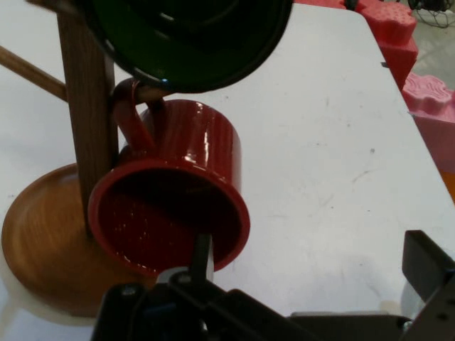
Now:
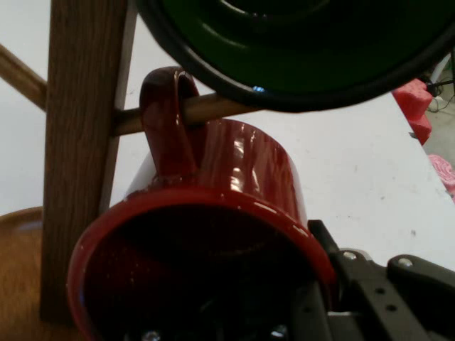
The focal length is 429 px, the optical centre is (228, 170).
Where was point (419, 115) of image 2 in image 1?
[406, 40]
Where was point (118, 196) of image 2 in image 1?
hidden
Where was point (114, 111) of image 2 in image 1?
[108, 97]
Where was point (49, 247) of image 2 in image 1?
[84, 187]
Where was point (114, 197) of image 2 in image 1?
hidden
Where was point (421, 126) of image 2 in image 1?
[407, 50]
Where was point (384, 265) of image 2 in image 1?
[343, 178]
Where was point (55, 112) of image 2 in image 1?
[73, 105]
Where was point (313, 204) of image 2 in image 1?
[288, 138]
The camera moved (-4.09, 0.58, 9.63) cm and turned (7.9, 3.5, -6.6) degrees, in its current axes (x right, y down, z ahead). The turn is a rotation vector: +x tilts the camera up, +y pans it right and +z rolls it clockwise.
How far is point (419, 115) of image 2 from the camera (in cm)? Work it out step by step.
In image 1: (406, 40)
Lens distortion: small
Without the rotation = (406, 40) rotated by (-7.9, -3.5, 6.6) degrees = (381, 123)
Disparity in x = 381 - 419 = -38 px
Pixels from centre = 381 - 228 = 153 px
Depth = (focal length · move right - pixels from centre · move ahead) / disparity = (429 · (-4.09) - 153 · 9.63) / (-38) = (-1754.61 - 1473.39) / (-38) = -3228 / (-38) = 84.9 cm
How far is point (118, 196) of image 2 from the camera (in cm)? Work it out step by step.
In image 1: hidden, so can't triangulate
Depth by eye ≈ 34.3 cm
